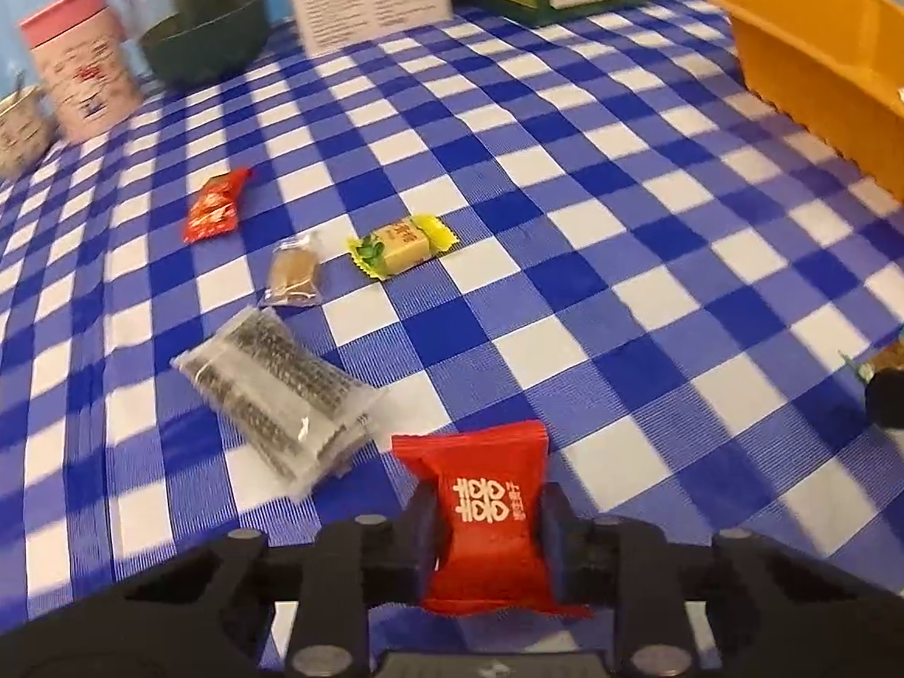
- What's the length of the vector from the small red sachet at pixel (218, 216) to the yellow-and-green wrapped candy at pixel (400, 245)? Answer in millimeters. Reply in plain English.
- From the small red sachet at pixel (218, 216) to the yellow-and-green wrapped candy at pixel (400, 245) it is 107 millimeters.
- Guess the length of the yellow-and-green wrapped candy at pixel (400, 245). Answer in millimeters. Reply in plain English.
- From one end to the other, the yellow-and-green wrapped candy at pixel (400, 245) is roughly 45 millimeters.
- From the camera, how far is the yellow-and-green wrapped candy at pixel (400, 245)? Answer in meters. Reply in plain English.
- The yellow-and-green wrapped candy at pixel (400, 245) is at a depth of 0.246 meters.
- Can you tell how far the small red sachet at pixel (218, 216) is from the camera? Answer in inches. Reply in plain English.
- The small red sachet at pixel (218, 216) is at a depth of 10.6 inches.
